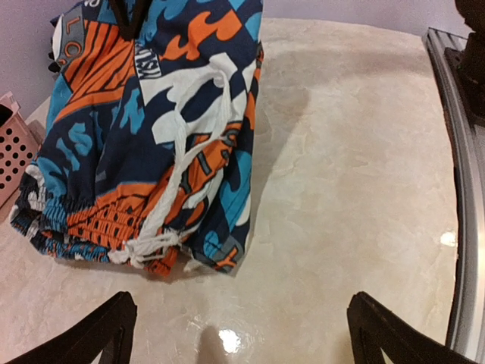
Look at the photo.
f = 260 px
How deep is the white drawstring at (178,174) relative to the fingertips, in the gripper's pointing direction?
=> 0.062m from the fingertips.
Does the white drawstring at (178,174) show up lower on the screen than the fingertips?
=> No.
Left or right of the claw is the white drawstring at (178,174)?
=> Left, that's it.
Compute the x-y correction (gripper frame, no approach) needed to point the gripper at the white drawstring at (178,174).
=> Move the gripper 0.034m left and 0.031m up.
